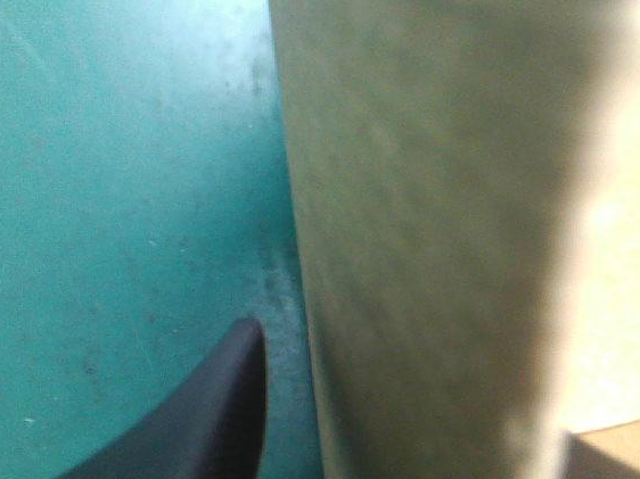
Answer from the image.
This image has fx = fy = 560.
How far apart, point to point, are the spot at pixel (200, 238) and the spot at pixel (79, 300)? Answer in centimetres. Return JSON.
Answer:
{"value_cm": 4.5}
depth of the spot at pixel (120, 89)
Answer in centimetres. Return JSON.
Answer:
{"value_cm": 17.8}
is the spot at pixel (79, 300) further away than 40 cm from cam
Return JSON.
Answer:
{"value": false}
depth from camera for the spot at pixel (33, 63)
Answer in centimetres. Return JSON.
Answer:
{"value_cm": 17.4}
